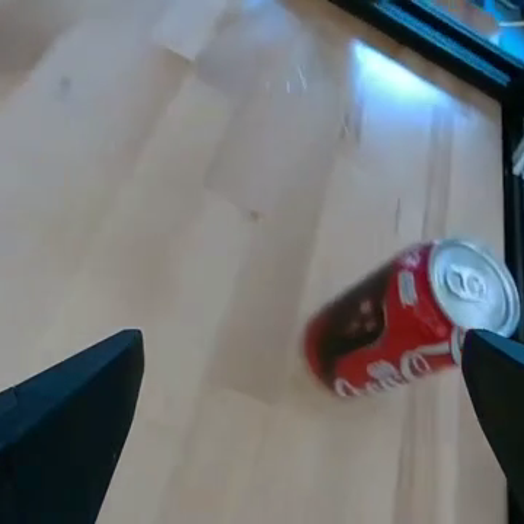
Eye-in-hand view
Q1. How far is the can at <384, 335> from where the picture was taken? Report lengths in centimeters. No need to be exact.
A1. about 24 centimeters

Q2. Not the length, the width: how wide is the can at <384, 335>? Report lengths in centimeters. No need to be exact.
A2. about 6 centimeters

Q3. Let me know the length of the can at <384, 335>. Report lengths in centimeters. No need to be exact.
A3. about 13 centimeters

